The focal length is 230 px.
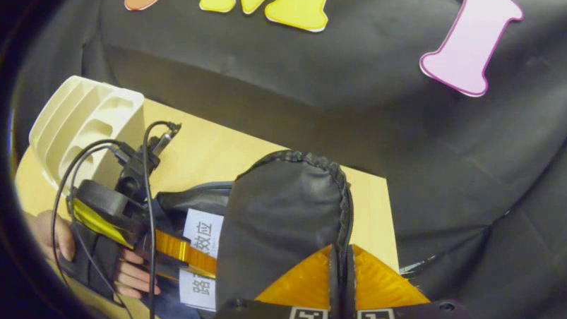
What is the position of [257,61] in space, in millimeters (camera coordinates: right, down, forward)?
(-75, -268, 521)

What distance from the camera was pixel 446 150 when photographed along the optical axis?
0.49 m

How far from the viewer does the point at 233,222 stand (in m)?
0.17

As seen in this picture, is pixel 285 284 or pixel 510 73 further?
pixel 510 73

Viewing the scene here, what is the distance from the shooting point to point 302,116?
58.4cm

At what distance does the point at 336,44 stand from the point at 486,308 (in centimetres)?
99.1

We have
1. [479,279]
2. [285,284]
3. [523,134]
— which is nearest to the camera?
[285,284]

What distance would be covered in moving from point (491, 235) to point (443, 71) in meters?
0.64

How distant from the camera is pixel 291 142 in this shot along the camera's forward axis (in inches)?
26.16

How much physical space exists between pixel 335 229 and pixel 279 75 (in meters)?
0.47

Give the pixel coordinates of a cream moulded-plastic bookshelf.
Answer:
[86, 118]

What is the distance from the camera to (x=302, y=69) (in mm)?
498

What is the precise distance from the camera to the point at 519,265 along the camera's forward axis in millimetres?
338

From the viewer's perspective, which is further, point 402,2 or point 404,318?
point 402,2

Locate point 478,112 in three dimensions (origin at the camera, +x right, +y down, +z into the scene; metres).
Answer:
(0.441, -0.135, 0.392)

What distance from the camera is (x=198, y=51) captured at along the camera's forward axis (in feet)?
1.81

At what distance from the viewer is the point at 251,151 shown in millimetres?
654

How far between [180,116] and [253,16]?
0.41 metres
